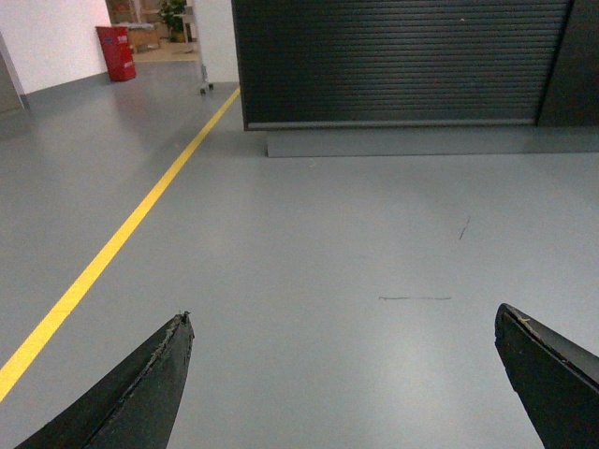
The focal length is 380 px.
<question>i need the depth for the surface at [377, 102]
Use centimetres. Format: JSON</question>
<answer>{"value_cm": 156}</answer>
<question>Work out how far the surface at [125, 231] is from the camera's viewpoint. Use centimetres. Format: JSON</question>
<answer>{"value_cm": 128}</answer>
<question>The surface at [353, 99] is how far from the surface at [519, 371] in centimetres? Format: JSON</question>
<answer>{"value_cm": 158}</answer>
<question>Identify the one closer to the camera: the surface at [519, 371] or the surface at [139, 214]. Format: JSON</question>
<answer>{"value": "surface at [519, 371]"}</answer>
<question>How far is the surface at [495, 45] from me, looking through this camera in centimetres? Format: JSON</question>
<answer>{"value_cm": 147}</answer>
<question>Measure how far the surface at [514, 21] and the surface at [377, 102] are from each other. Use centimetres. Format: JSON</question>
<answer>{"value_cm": 58}</answer>
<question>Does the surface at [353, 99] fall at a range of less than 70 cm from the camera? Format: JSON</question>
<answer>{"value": false}</answer>
